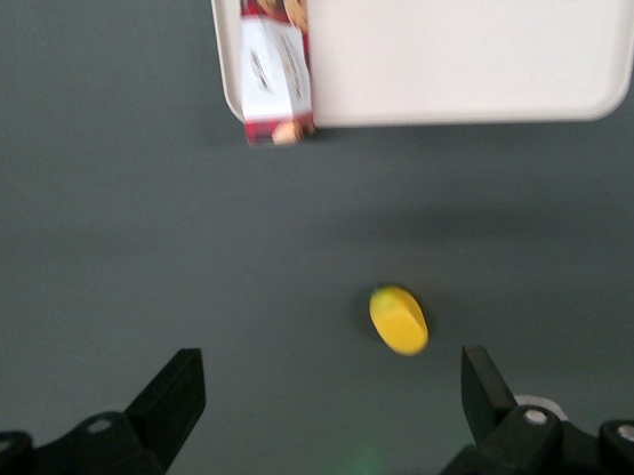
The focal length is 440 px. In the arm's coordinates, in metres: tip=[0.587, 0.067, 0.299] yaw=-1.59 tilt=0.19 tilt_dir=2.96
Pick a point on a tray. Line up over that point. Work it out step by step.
Tray: pixel (472, 19)
Going straight down, the gripper lands at: (356, 158)
Gap right in the image ~ 0.103 m
Gap up in the image ~ 0.124 m
Image right, in the arm's axes = (cos(yaw), sin(yaw)) = (cos(-1.59), sin(-1.59)) = (-0.019, -1.000)
Image up, in the arm's axes = (-sin(yaw), cos(yaw)) = (1.000, -0.019)
Move = gap right * image right + gap up * image up = 0.103 * (-0.019, -1.000) + 0.124 * (1.000, -0.019) = (0.122, -0.105) m
New position = tip + move = (0.587, 0.067) + (0.122, -0.105) = (0.709, -0.038) m
Length of the move = sqrt(0.122**2 + (-0.105)**2) = 0.161 m
Lined up already (within 0.02 m)? 0.161 >= 0.02, so no
